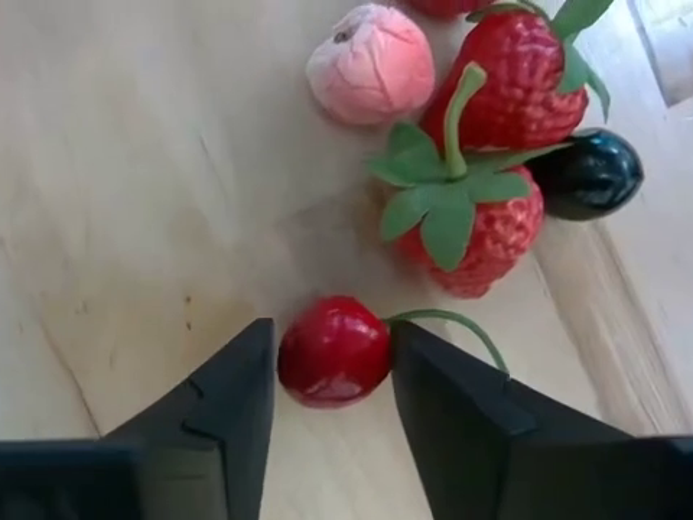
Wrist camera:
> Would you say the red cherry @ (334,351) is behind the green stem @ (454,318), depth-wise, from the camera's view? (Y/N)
N.
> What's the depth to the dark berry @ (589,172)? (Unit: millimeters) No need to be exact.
117 mm.
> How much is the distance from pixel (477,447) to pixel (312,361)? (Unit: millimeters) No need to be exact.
44 mm.
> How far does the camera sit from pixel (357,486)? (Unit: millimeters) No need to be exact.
125 mm.
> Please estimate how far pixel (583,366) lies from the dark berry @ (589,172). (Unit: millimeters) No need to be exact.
57 mm.
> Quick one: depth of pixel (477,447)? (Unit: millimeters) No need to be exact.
70 mm.
